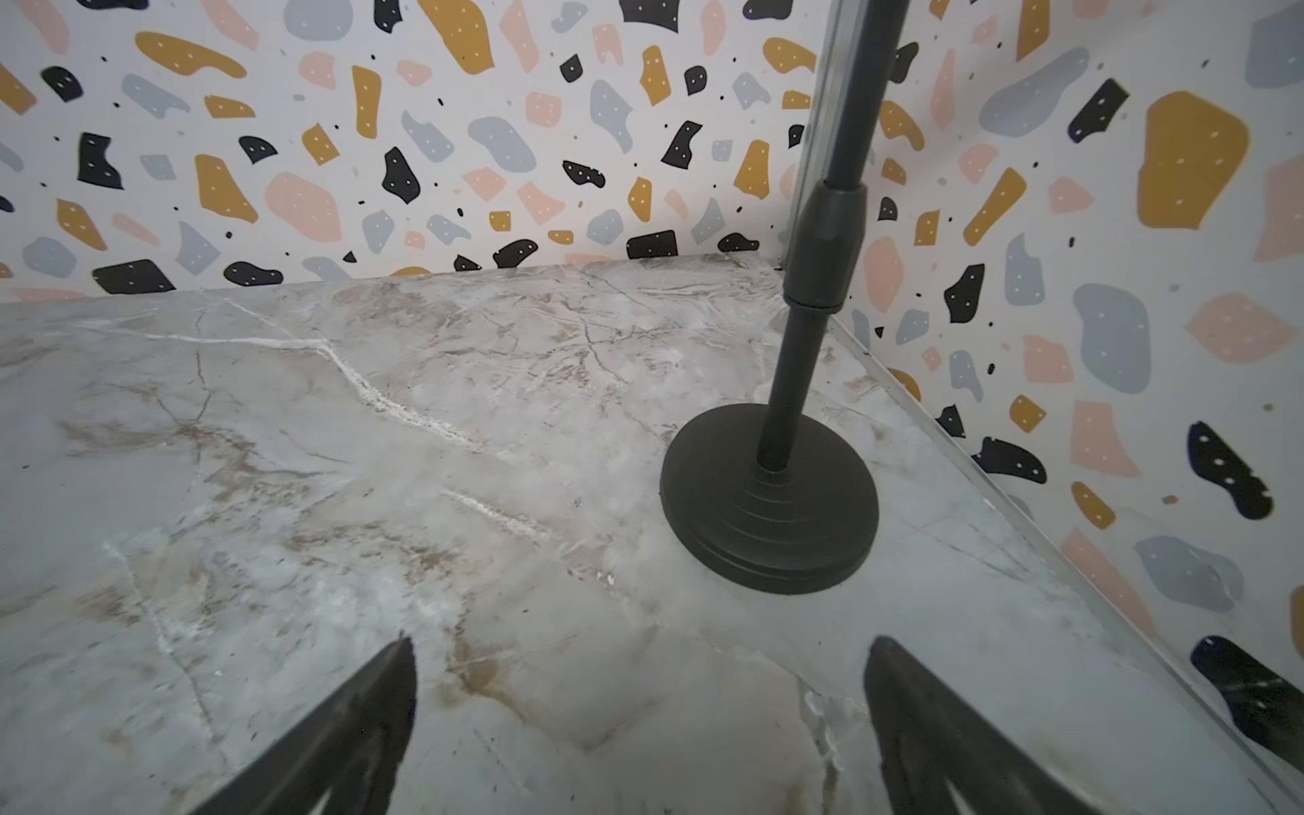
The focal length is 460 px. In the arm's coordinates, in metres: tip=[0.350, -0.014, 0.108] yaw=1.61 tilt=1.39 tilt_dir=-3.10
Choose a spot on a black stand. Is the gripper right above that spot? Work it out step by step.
Black stand: at (767, 487)
Where the gripper would land: (632, 812)
Gap right in the image ≈ 0.067 m
Gap up in the image ≈ 0.114 m
Image right, in the arm's axes = (cos(yaw), sin(yaw)) = (cos(1.61), sin(1.61)) = (-0.039, 0.999)
Image up, in the arm's axes = (-sin(yaw), cos(yaw)) = (-0.999, -0.039)
Move = gap right * image right + gap up * image up = 0.067 * (-0.039, 0.999) + 0.114 * (-0.999, -0.039) = (-0.116, 0.062) m
Target = tip + move = (0.350, -0.014) + (-0.116, 0.062) = (0.234, 0.048) m
Distance to move = sqrt((-0.116)^2 + 0.062^2) = 0.132 m
Lined up (within 0.02 m)? 0.132 >= 0.02, so no
